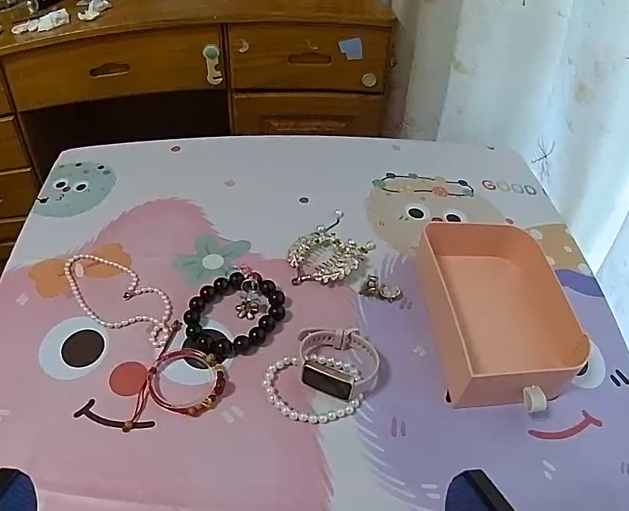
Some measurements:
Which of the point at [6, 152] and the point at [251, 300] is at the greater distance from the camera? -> point at [6, 152]
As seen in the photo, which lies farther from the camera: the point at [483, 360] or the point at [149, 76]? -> point at [149, 76]
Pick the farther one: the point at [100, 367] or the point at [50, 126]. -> point at [50, 126]
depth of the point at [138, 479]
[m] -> 0.313
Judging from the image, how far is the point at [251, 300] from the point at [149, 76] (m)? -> 0.722
